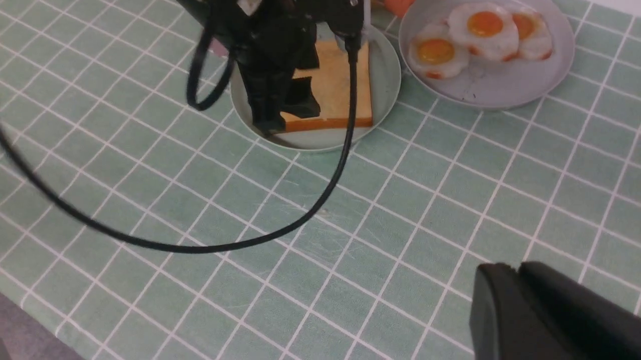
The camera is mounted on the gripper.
**Question:** So is the pale mint-green plate at pixel column 385, row 75 further from the camera than 320 millimeters, would you say?
**Answer:** yes

**Question:** What distance separates pixel column 28, row 186 from the camera, in millimetres?
**Answer:** around 492 millimeters

**Question:** the depth at pixel column 476, row 251, in millimetres?
**Answer:** around 418 millimeters

**Question:** Identify whichever of pixel column 415, row 245 and pixel column 85, row 108 lies farther from the camera.
**Answer:** pixel column 85, row 108

